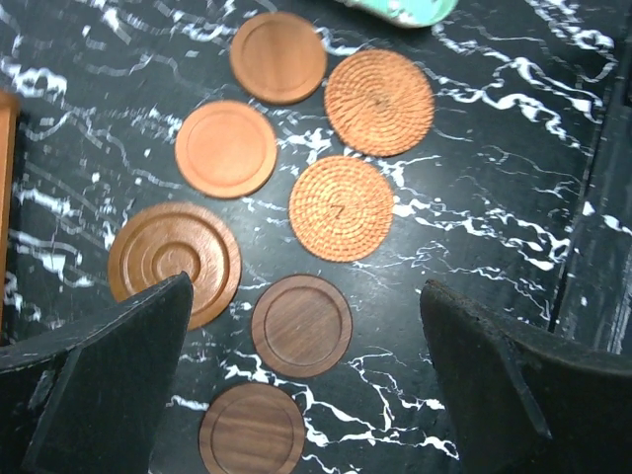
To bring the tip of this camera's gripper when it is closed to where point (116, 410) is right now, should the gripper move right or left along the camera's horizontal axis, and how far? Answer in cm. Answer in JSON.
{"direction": "left", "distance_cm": 4.5}

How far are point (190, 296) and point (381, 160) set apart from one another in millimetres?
267

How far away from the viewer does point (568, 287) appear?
15.10 inches

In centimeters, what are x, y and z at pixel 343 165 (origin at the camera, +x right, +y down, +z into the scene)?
(3.2, -6.9, 35.9)

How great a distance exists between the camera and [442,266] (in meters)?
0.368

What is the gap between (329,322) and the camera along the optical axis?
34.3 centimetres

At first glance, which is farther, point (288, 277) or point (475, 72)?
point (475, 72)

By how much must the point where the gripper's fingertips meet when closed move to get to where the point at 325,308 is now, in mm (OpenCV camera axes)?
(16, 42, 194)

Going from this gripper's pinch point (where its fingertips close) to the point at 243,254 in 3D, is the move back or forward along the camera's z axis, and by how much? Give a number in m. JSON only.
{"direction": "forward", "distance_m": 0.196}

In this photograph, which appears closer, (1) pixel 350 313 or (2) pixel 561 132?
(1) pixel 350 313

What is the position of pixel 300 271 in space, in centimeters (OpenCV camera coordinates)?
(-0.7, 2.8, 35.0)

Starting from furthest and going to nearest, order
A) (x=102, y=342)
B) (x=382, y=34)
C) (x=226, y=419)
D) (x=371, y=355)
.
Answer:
(x=382, y=34), (x=371, y=355), (x=226, y=419), (x=102, y=342)

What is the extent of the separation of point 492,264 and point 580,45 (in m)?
0.262

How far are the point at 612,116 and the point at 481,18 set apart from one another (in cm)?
17.6

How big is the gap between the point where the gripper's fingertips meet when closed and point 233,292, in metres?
0.193

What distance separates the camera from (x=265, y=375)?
0.337m

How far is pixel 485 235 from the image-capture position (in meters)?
0.377

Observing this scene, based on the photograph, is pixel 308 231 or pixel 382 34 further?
pixel 382 34

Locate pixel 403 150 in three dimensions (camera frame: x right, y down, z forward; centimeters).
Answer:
(9.0, -8.5, 36.9)

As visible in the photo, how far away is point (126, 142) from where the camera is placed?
0.342 metres

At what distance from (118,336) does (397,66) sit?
366 mm

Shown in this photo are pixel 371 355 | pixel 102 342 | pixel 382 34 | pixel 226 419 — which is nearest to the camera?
pixel 102 342

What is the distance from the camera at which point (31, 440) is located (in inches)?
2.63

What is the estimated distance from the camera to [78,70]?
0.343 meters

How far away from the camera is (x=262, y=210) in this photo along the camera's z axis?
35.1 centimetres

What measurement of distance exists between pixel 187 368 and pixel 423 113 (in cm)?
32.0

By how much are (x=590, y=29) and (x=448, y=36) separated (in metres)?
0.165
